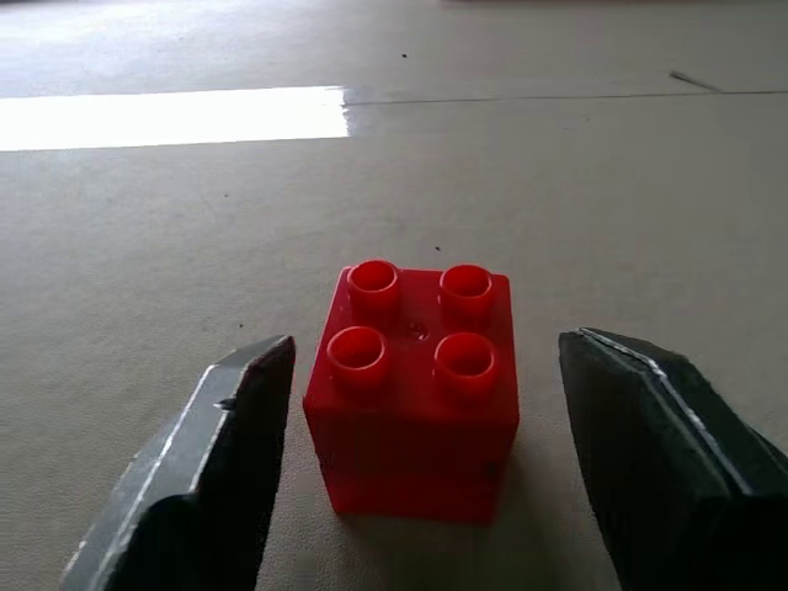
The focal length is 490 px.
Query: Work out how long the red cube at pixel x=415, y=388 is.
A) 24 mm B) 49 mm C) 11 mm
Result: B
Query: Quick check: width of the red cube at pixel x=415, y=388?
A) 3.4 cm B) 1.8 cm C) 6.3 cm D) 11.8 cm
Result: A
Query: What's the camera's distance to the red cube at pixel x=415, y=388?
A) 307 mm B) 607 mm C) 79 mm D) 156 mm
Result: C
